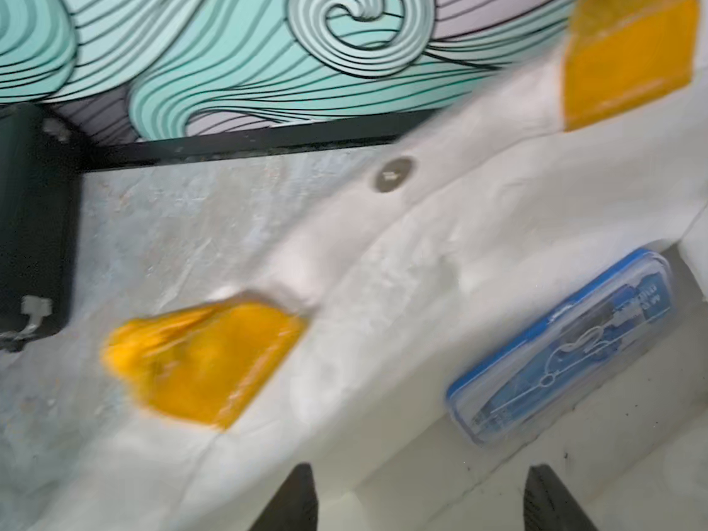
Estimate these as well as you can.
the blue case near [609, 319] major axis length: 15.1 centimetres
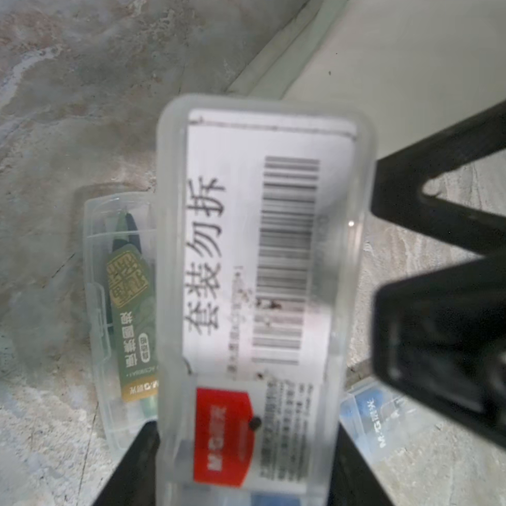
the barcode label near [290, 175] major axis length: 4.3 centimetres
